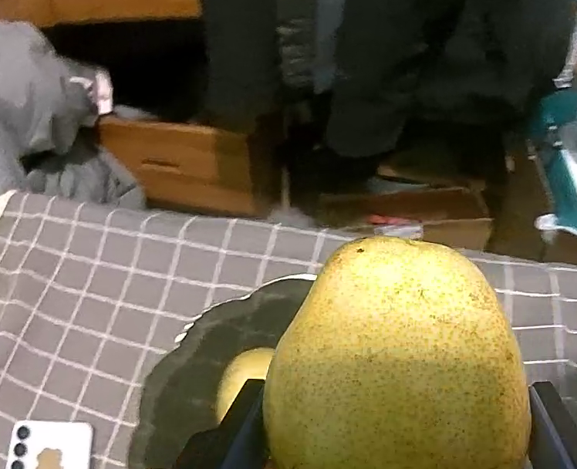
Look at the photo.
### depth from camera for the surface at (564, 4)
Roughly 0.466 m

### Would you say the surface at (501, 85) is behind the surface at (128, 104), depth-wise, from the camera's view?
No

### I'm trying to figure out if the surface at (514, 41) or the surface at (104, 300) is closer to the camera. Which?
The surface at (104, 300)

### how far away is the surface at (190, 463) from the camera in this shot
Roughly 0.083 m

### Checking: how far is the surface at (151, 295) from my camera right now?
Roughly 0.395 m

